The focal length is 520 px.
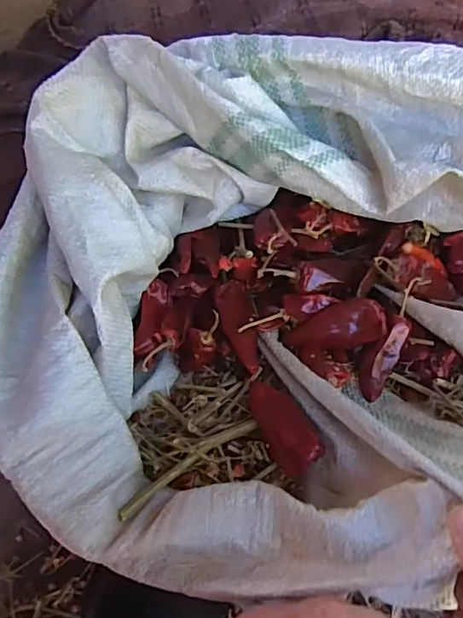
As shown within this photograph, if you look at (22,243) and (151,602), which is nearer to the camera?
(22,243)

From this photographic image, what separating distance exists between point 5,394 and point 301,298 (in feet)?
0.80

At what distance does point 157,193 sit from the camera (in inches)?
17.28

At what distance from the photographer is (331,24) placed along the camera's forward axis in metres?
0.51

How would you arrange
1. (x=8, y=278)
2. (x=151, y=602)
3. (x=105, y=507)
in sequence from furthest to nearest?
(x=151, y=602) > (x=8, y=278) > (x=105, y=507)

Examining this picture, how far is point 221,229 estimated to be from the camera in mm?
494

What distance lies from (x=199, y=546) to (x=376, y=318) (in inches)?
8.84

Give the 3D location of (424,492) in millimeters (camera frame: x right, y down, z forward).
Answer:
(115, 110, 306)

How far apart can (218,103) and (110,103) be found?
9.3cm

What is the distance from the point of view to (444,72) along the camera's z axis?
388mm

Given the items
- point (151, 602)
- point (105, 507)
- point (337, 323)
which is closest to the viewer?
point (105, 507)

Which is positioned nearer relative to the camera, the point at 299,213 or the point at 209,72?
the point at 209,72

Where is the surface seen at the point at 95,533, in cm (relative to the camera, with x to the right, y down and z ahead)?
(-8.8, 14.5, 33.5)

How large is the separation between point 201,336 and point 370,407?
0.15 m

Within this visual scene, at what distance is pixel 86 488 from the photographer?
35.5cm

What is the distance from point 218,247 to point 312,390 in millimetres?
164

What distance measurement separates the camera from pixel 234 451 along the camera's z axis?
1.288 feet

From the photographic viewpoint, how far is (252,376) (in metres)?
0.43

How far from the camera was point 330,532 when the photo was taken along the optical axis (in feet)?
1.02

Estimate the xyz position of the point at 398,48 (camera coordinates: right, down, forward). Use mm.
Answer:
(124, -193, 393)

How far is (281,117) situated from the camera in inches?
16.70

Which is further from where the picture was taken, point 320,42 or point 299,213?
point 299,213

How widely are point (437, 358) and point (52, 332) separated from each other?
0.30 metres
